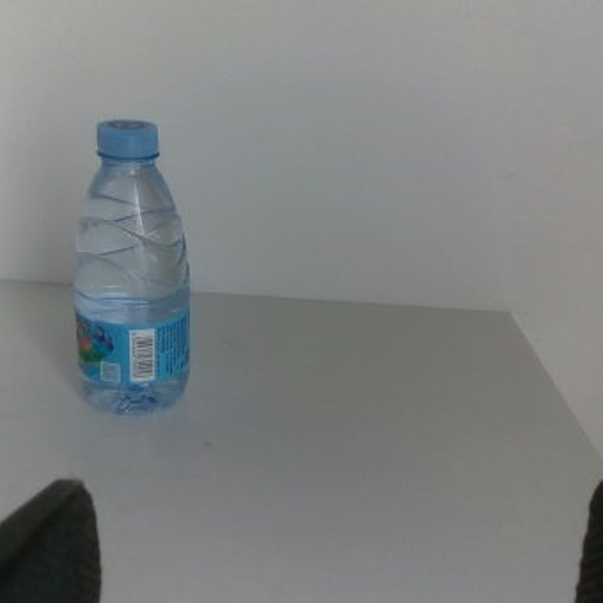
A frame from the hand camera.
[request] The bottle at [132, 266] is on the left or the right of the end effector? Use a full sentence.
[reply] For alignment with the bottle at [132, 266], the direction of travel is left.
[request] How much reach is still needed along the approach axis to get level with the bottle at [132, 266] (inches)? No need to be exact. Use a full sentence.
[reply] Along where the gripper points, the separation between its tips and the bottle at [132, 266] is 13 inches.
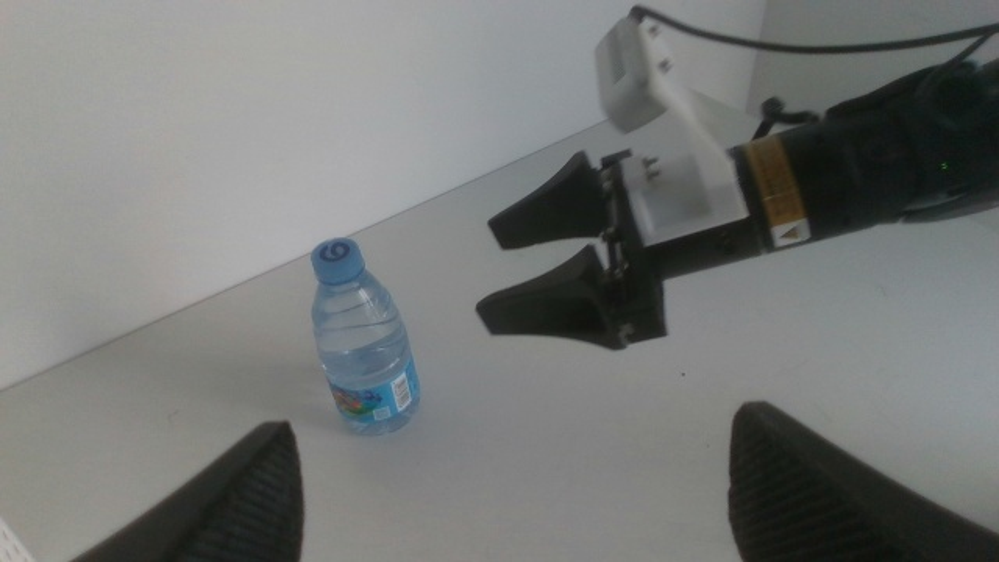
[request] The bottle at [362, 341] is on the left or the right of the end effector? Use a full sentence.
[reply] For alignment with the bottle at [362, 341], the direction of travel is left.
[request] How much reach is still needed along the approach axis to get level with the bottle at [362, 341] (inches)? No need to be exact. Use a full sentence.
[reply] Along where the gripper points, the separation between its tips and the bottle at [362, 341] is 13 inches.
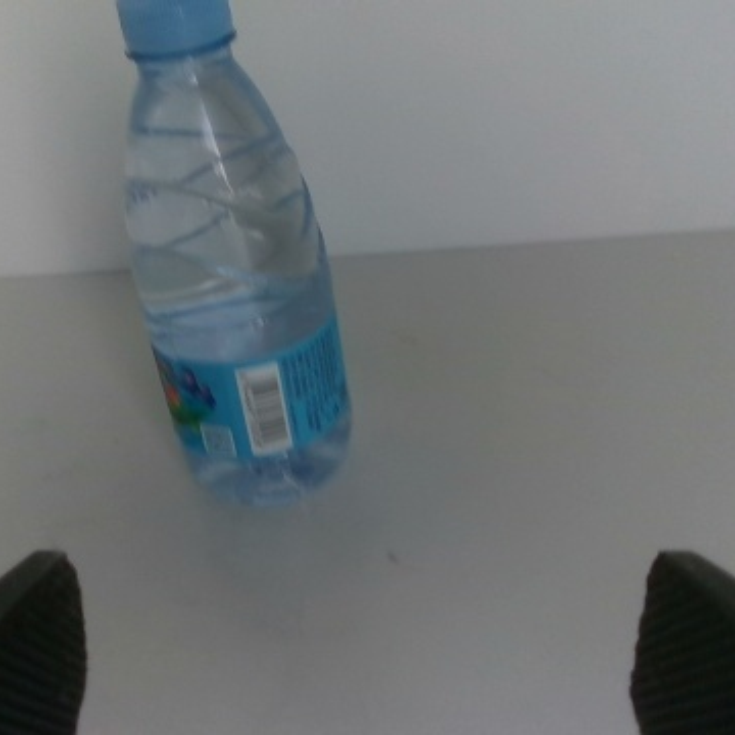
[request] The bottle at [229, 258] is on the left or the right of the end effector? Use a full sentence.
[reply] For alignment with the bottle at [229, 258], the direction of travel is left.
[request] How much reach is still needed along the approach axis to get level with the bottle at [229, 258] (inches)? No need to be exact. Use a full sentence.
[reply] Along where the gripper points, the separation between its tips and the bottle at [229, 258] is 8 inches.
